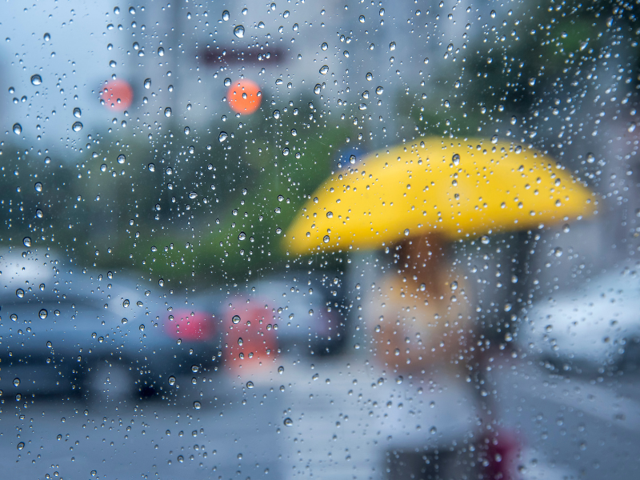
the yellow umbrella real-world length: 0.95m
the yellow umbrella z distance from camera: 1.84m
